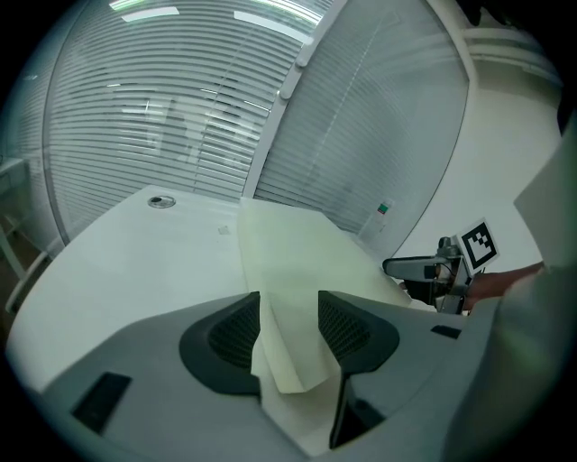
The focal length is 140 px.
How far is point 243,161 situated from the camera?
36.0cm

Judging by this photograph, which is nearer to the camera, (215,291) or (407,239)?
(215,291)

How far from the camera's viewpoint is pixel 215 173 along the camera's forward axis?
358 mm

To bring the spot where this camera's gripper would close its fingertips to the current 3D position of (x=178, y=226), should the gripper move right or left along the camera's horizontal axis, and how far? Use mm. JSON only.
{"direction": "left", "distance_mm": 223}

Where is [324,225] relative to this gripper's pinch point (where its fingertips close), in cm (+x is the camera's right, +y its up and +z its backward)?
(6.3, 5.8, -17.1)

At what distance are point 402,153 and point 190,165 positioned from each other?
829mm

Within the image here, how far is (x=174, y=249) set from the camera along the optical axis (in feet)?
0.586

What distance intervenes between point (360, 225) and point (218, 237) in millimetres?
611

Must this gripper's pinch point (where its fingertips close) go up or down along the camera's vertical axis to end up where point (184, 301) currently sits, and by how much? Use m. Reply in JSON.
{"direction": "down", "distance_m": 0.038}

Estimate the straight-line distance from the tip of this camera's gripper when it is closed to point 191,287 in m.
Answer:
0.148

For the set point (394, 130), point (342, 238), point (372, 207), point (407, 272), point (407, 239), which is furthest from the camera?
point (407, 239)

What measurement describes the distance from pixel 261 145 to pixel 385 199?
60.5 centimetres

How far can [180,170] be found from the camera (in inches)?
12.64

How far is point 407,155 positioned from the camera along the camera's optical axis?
483mm

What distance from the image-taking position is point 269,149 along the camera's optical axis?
349 millimetres

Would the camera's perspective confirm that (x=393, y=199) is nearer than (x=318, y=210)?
No

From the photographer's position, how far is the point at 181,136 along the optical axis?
27.6 centimetres

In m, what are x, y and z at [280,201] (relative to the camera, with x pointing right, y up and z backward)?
(-0.032, 0.089, -0.463)

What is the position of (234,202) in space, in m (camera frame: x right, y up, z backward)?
(-0.176, 0.079, -0.413)

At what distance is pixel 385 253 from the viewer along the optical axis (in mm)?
846

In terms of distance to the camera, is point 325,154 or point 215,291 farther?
point 325,154

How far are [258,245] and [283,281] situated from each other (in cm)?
4.7

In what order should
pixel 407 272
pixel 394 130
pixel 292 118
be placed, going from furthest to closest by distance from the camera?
1. pixel 394 130
2. pixel 292 118
3. pixel 407 272

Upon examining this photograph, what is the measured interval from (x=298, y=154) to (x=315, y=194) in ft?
0.496

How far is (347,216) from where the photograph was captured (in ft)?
1.885

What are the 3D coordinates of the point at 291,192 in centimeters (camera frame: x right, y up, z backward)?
(0.5, 11.9, -45.6)

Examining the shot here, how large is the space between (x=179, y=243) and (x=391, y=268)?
34.9cm
